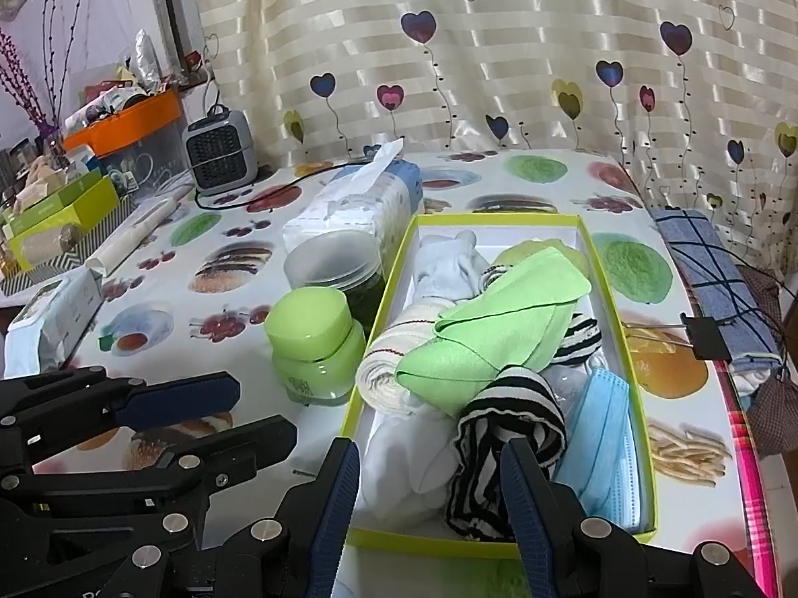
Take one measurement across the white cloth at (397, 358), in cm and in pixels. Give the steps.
Physical size: about 6.8 cm
Edges: (380, 412), (417, 301)
Size in the image = sqrt((417 - 380)^2 + (412 - 301)^2) = 117 px
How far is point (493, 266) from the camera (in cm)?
25.8
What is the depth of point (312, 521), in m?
0.082
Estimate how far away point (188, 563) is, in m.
0.069
